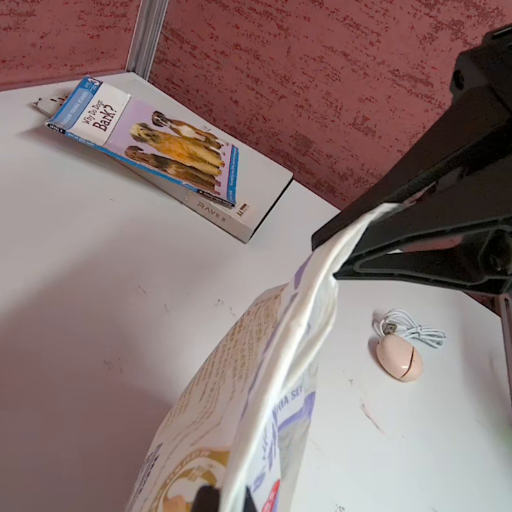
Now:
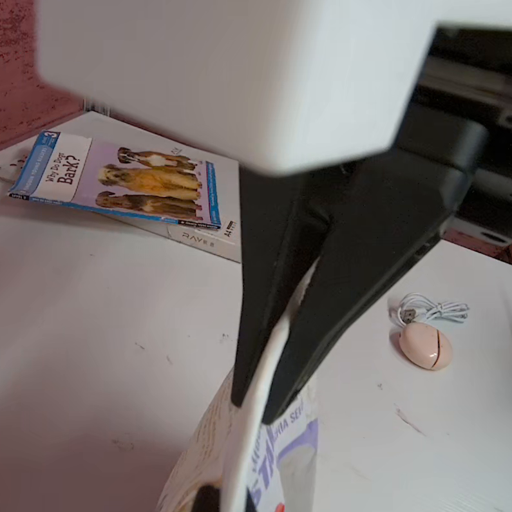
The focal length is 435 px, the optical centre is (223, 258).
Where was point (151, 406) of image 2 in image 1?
[143, 342]
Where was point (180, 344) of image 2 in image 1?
[179, 297]
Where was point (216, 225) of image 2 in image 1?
[231, 203]
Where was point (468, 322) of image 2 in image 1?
[442, 348]
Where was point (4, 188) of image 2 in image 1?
[41, 118]
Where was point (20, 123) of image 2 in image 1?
[64, 65]
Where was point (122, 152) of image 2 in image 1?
[156, 115]
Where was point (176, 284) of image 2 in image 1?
[184, 245]
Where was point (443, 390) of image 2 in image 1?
[407, 400]
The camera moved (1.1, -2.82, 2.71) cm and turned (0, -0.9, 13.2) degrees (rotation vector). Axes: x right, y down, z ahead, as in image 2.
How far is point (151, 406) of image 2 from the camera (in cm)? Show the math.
Same point in image 1: (143, 342)
Lens distortion: small, but non-square pixels can throw off triangulation
Depth: about 33.1 cm
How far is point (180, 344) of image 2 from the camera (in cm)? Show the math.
Same point in image 1: (179, 297)
Lens distortion: small, but non-square pixels can throw off triangulation
Depth: about 38.3 cm
